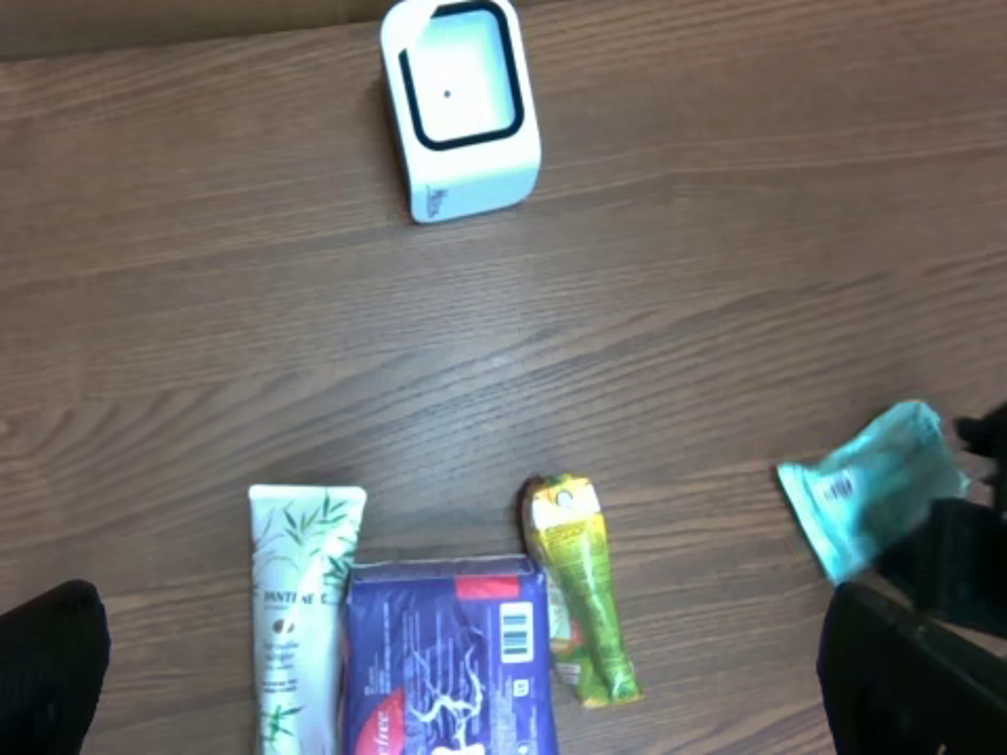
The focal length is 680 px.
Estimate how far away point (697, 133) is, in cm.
52.4
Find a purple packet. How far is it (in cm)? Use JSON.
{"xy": [445, 617], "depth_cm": 39.2}
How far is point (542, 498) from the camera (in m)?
0.413
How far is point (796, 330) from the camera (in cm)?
50.5
